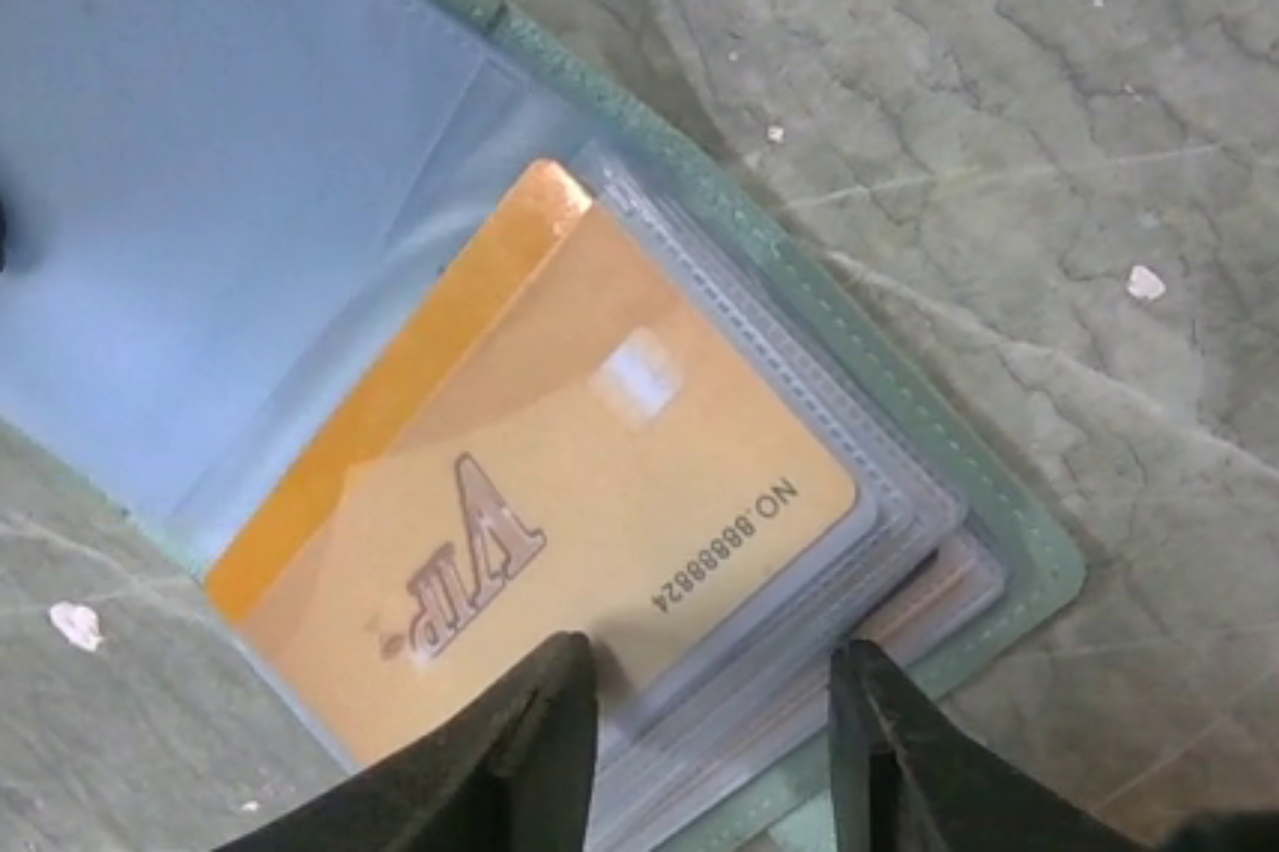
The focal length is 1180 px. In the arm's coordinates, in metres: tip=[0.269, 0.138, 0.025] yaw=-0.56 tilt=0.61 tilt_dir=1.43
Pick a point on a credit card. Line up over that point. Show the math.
Credit card: pixel (530, 527)
Going straight down, the gripper lands at: (735, 643)
Error right in the image ≈ -0.027 m
Error up in the image ≈ 0.013 m
Image right, in the arm's axes = (cos(yaw), sin(yaw)) = (cos(-0.56), sin(-0.56)) = (0.847, -0.531)
Image up, in the arm's axes = (-sin(yaw), cos(yaw)) = (0.531, 0.847)
Move = error right × image right + error up × image up = -0.027 × (0.847, -0.531) + 0.013 × (0.531, 0.847) = (-0.016, 0.025) m
Target = tip + move = (0.269, 0.138) + (-0.016, 0.025) = (0.253, 0.163) m
Length of the move = √((-0.016)² + 0.025²) = 0.030 m
Already lined up (within 0.02 m)? 0.030 ≥ 0.02, so no
